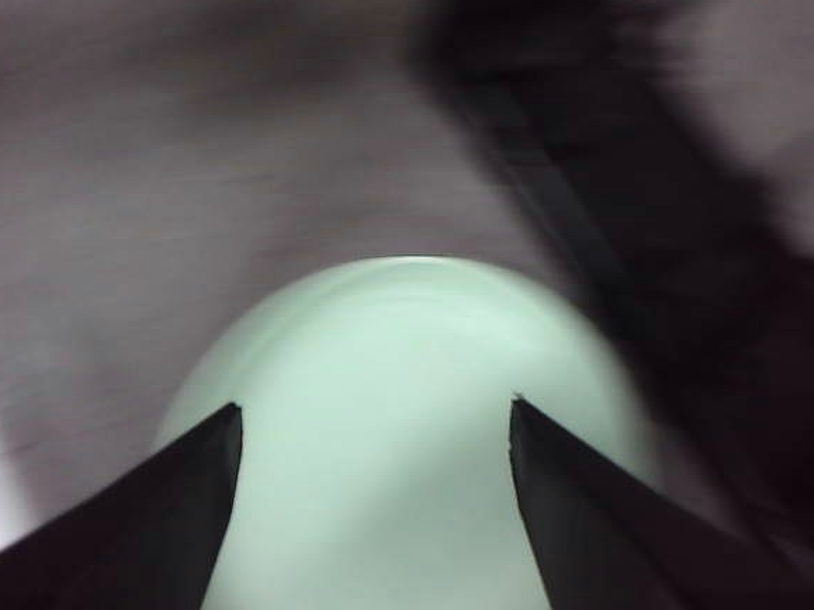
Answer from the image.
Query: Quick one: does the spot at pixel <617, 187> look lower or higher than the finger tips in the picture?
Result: The spot at pixel <617, 187> is higher in the picture.
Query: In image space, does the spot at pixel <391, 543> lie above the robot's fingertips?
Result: No.
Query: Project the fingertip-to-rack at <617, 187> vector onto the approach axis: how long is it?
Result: Estimated 21.6 cm.
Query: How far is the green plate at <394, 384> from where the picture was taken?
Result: That's 29.6 cm.
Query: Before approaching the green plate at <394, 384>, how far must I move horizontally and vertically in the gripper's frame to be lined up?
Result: Move 0.8 cm right and 8.5 cm down.
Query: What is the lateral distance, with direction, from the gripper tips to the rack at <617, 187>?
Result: Roughly 12.4 cm right.
